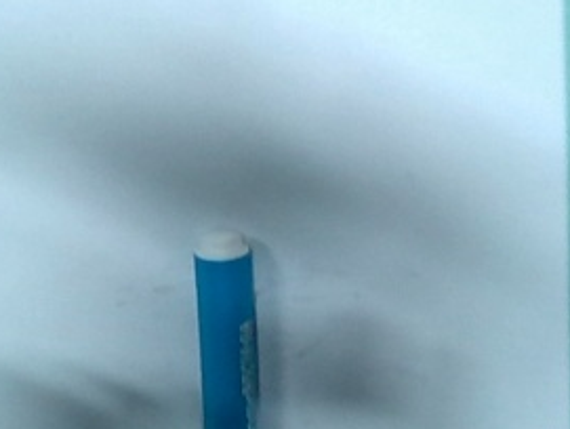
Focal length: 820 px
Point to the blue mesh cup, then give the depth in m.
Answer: blue mesh cup not found
How far is the blue marker from where the picture was taken?
Answer: approximately 0.233 m
